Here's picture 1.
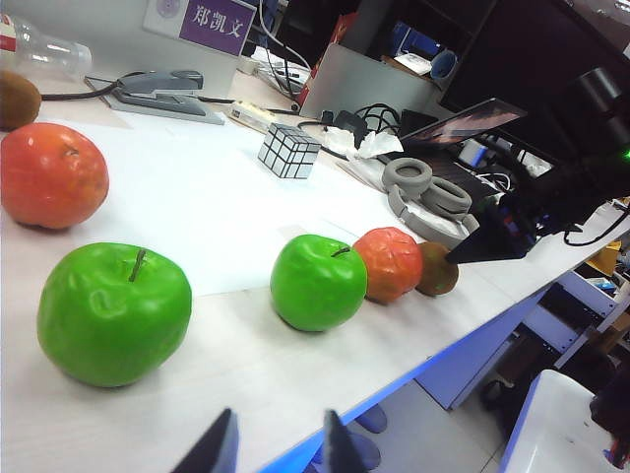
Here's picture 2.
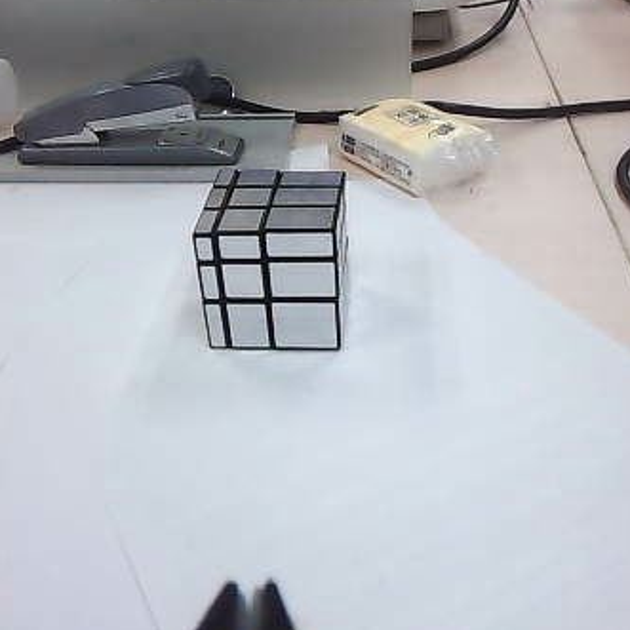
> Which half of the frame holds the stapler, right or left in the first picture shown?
left
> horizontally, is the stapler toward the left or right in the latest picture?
left
